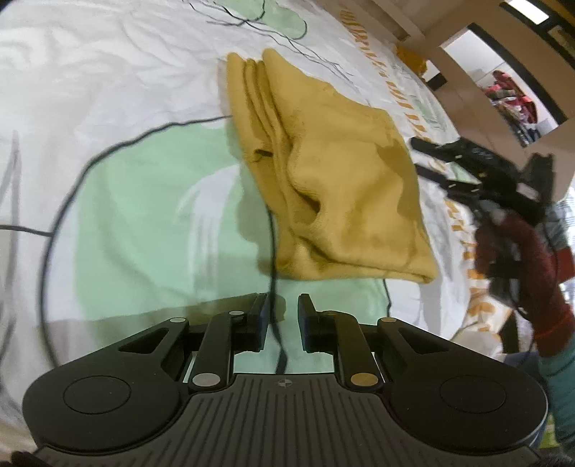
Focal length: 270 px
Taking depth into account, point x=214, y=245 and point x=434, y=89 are 138.7 centimetres apart.
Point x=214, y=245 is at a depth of 14.0 centimetres.
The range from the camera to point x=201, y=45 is 22.1 centimetres.
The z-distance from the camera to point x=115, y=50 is 14.8 centimetres.
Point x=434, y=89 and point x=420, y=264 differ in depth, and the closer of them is point x=420, y=264.
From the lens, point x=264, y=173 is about 18.0 centimetres away.
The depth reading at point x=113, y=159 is 12.2 centimetres.
